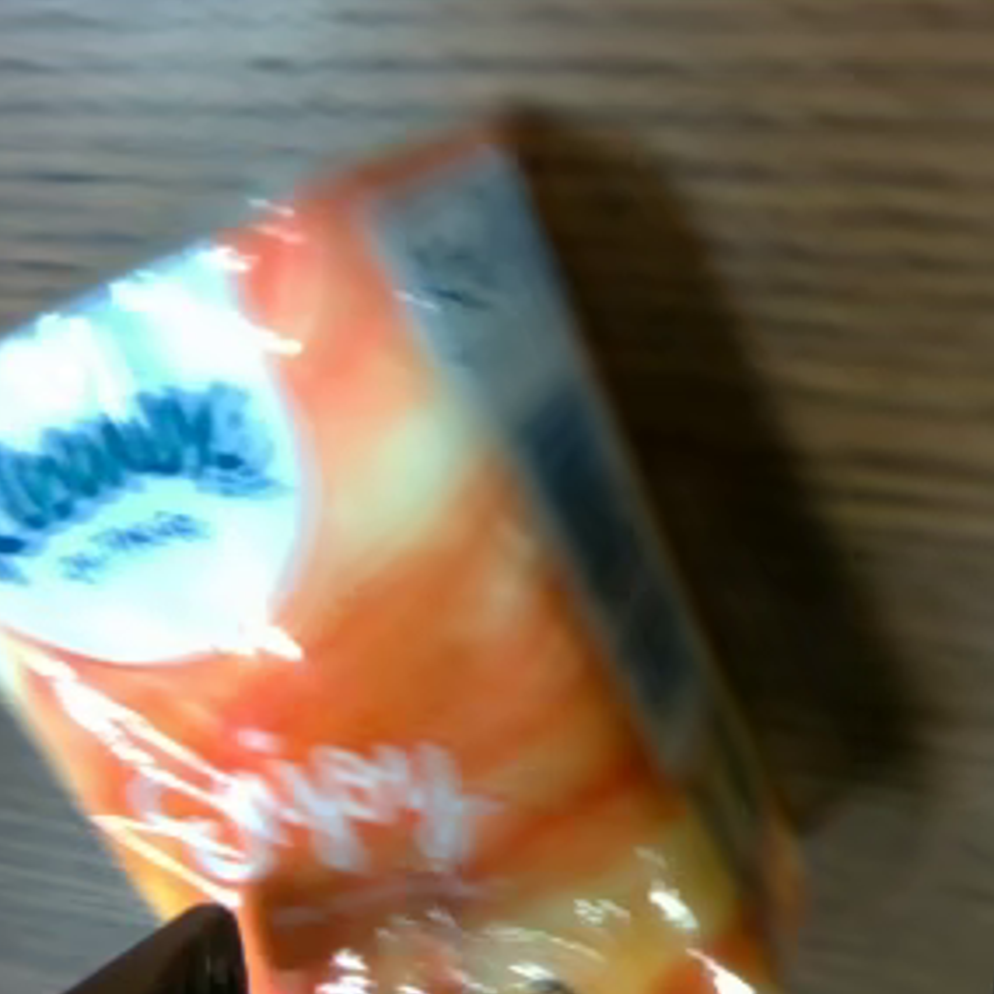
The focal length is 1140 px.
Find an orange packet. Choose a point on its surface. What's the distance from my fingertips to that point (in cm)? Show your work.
Where the fingertips would meet: at (617, 964), depth ≈ 9.5 cm
Orange packet: at (260, 509), depth ≈ 7.8 cm
Forward = object depth − fingertip depth = 7.8 − 9.5 = -1.7 cm
Right of the fingertips ≈ -2.4 cm
Down from the fingertips ≈ -3.7 cm
Straight-line distance = √(forward² + right² + down²) = √((-1.7)² + (-2.4)² + (-3.7)²) = 4.7 cm
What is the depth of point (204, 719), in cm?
8.8
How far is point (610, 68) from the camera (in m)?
0.09
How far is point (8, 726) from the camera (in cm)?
13.6
